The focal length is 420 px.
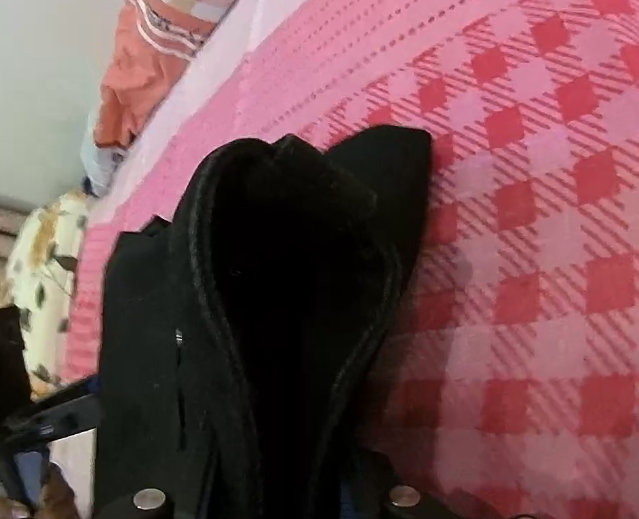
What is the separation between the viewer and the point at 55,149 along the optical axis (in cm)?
91.9

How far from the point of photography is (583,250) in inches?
3.43

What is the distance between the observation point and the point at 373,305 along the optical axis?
4.21 inches

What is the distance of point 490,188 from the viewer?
0.373 ft

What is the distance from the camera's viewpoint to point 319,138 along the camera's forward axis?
193mm

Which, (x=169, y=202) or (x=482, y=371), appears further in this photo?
(x=169, y=202)

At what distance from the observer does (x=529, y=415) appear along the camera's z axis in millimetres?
86

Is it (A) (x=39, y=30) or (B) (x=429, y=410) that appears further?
(A) (x=39, y=30)

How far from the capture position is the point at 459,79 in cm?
13.2

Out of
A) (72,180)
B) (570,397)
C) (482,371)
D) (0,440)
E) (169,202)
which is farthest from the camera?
(72,180)

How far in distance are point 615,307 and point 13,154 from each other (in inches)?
50.01

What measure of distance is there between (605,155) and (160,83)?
1.960 feet

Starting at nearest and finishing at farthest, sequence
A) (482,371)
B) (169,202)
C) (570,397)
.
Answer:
(570,397) → (482,371) → (169,202)

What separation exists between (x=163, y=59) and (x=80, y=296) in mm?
428

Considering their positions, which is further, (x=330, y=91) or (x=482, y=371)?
(x=330, y=91)

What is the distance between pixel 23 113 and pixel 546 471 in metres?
1.10

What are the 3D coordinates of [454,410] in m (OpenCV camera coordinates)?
(0.037, 0.039, 0.103)

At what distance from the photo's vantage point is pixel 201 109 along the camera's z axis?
37.3 cm

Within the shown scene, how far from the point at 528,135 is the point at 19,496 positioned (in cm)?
35.8

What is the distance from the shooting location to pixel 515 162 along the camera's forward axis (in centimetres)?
10.9

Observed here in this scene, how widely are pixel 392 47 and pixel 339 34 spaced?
5.4 cm

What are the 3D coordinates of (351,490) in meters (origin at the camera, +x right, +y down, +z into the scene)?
(0.008, 0.048, 0.078)

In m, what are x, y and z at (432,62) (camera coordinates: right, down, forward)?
(0.045, -0.076, 0.144)
